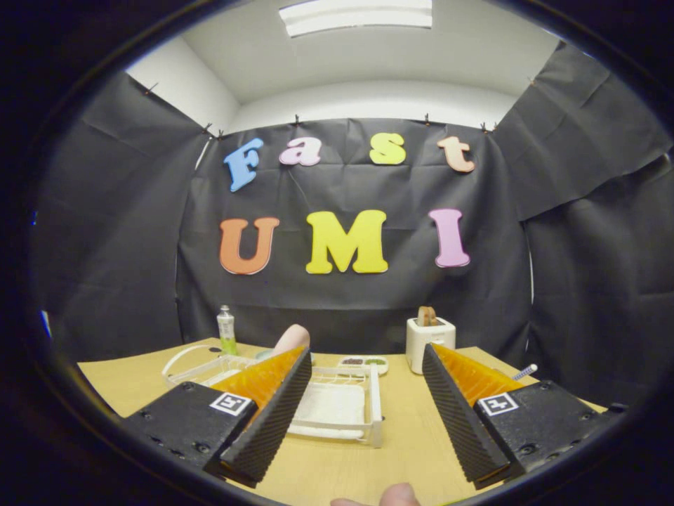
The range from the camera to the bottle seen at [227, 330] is 622 mm.
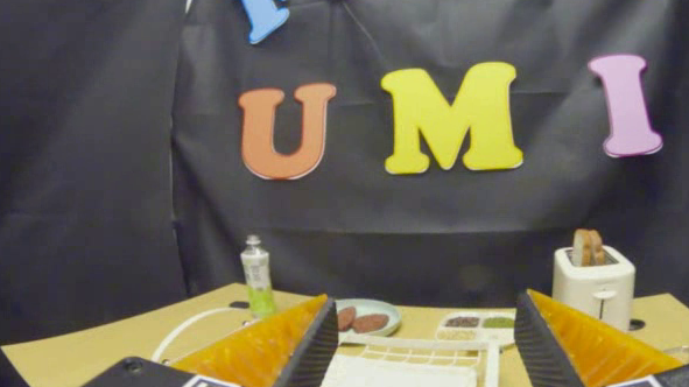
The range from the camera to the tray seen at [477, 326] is 646 mm.
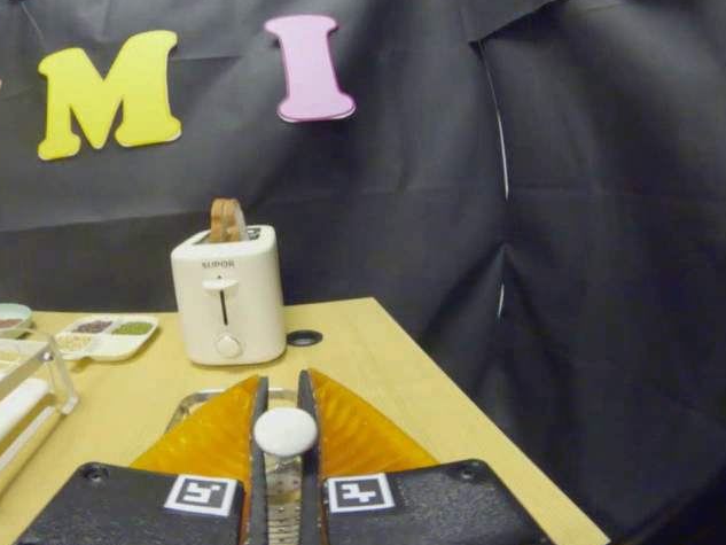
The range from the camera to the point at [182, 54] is 579 mm.
